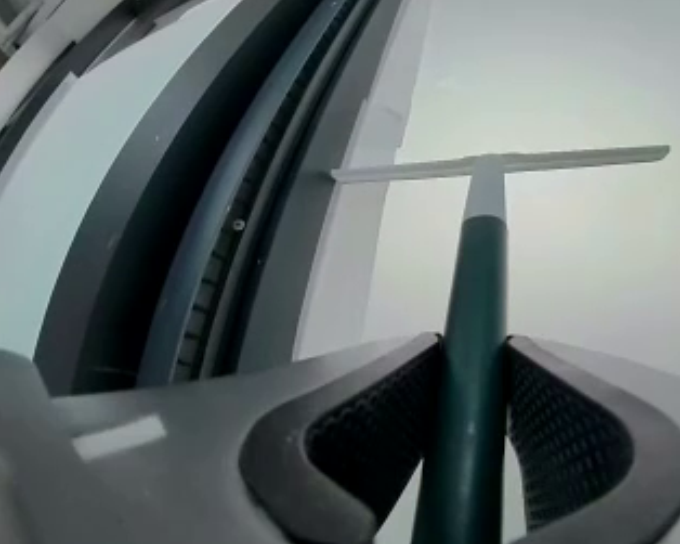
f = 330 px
Input: How far does the spot at pixel x=620, y=319 lie from the point of view of this shot? Answer in centimeters. Just the number.
Output: 13.5
Input: Is it more than 9 cm from the camera to the spot at pixel x=230, y=146? True or false?
Output: True.
Input: When you look at this photo, can you tell me which of the two, the spot at pixel x=477, y=14 or the spot at pixel x=672, y=59, is positioned farther away from the camera that took it?
Output: spot at pixel x=477, y=14
Input: Looking at this photo, what's the depth of the spot at pixel x=488, y=161? Answer in centimeters. Just the number.
Output: 14.0
